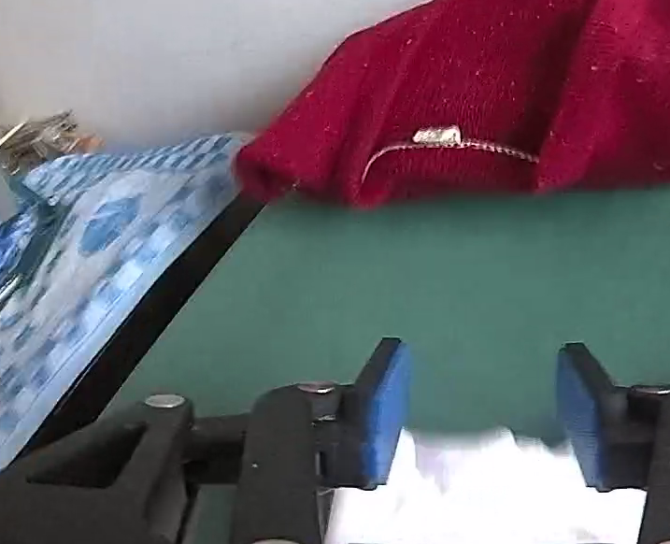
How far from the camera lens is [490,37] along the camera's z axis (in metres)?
0.335

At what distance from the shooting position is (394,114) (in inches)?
14.18

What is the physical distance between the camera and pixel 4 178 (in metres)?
0.698

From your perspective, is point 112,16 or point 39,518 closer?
point 39,518

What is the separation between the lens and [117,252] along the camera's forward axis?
1.825 ft

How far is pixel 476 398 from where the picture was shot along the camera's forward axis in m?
0.258

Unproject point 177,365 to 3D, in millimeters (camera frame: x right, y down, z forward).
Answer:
(-87, 51, 372)

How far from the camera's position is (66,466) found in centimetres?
7.9

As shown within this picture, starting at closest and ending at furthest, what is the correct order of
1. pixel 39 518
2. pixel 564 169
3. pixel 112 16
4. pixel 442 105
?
pixel 39 518
pixel 564 169
pixel 442 105
pixel 112 16

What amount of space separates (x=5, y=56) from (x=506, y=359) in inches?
38.31

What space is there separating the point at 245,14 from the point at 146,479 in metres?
0.597

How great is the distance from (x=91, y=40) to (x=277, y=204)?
0.498 m

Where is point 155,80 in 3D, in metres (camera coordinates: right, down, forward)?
(-0.214, -0.212, 0.768)

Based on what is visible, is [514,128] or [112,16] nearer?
[514,128]

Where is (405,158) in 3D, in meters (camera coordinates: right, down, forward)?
(0.034, -0.056, 0.340)

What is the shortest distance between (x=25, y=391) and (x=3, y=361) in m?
0.069

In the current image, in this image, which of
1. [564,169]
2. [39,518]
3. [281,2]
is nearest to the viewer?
[39,518]

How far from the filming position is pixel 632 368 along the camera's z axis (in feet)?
0.756

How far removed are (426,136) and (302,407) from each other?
25.6 centimetres

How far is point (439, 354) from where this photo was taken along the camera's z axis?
0.284 metres

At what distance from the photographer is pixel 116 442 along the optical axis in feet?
0.283

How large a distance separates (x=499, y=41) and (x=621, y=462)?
28.0 cm

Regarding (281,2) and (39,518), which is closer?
(39,518)
